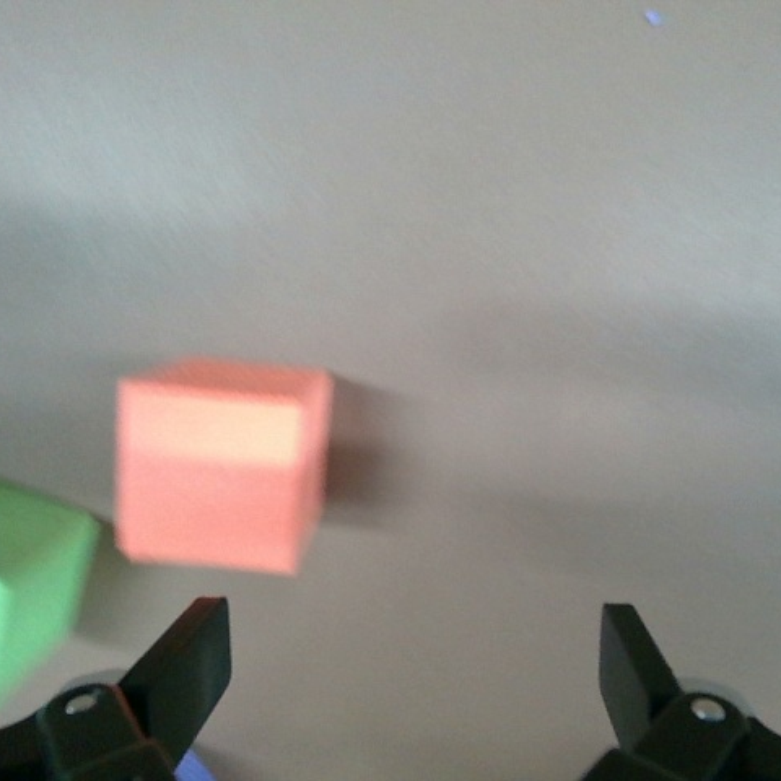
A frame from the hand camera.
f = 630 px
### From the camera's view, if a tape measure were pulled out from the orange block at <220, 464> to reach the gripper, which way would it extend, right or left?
right

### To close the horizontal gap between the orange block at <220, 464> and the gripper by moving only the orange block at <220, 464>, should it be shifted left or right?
right

